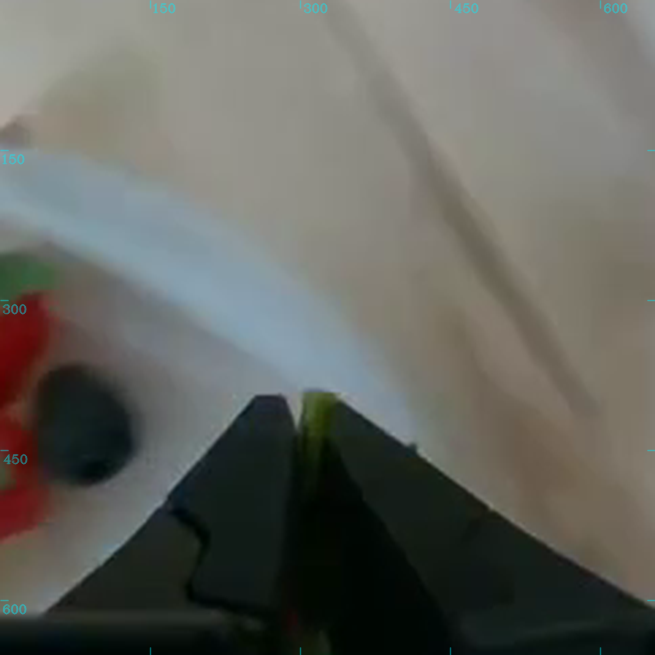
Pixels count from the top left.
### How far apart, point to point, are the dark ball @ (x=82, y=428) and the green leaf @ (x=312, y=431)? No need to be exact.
10 cm

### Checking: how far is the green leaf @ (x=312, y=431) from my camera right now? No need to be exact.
10 cm

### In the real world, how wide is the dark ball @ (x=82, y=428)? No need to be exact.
2 cm

